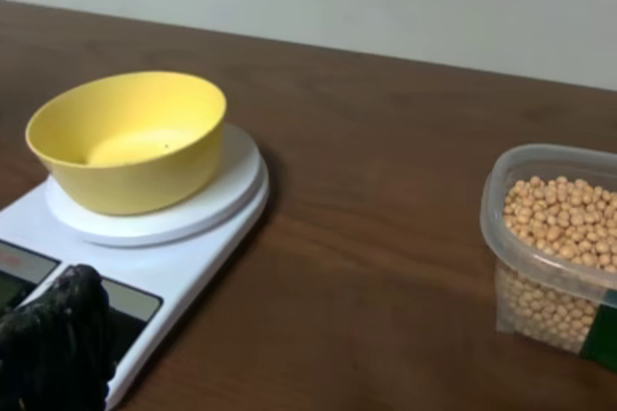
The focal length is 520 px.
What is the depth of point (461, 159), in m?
0.45
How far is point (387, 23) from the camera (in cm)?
60.7
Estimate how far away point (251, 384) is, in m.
0.26
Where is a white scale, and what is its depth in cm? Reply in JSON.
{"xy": [157, 253], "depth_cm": 30.7}
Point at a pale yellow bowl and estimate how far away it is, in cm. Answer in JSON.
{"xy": [125, 135], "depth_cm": 36.9}
